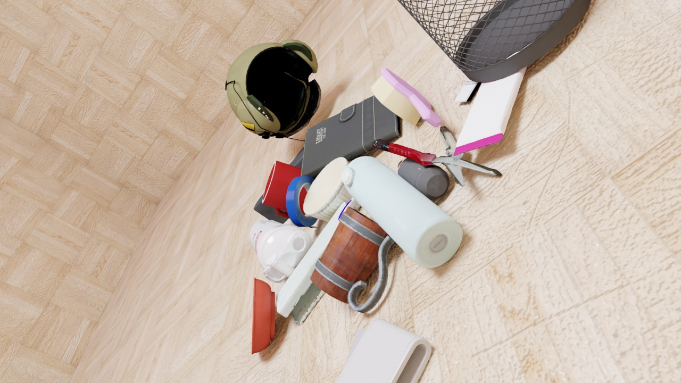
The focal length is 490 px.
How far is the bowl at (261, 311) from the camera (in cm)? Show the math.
Edges: (263, 280), (261, 351)
Physical size across the view ~ 11.5 cm
Apparent size = sqrt((263 - 261)**2 + (351 - 280)**2) = 71 px
Depth = focal length * physical size / apparent size = 490 * 11.5 / 71 = 79.4 cm
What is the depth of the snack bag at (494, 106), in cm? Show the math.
Edges: (525, 67), (454, 154)
Physical size across the view ~ 14.7 cm
Apparent size = sqrt((525 - 454)**2 + (154 - 67)**2) = 112 px
Depth = focal length * physical size / apparent size = 490 * 14.7 / 112 = 64.3 cm
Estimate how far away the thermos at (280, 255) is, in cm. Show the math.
Edges: (249, 240), (311, 240)
Physical size across the view ~ 11.6 cm
Apparent size = 311 - 249 = 62 px
Depth = focal length * physical size / apparent size = 490 * 11.6 / 62 = 91.7 cm
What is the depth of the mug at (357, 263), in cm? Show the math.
Edges: (376, 223), (338, 300)
Physical size across the view ~ 11.5 cm
Apparent size = sqrt((376 - 338)**2 + (300 - 223)**2) = 86 px
Depth = focal length * physical size / apparent size = 490 * 11.5 / 86 = 65.5 cm
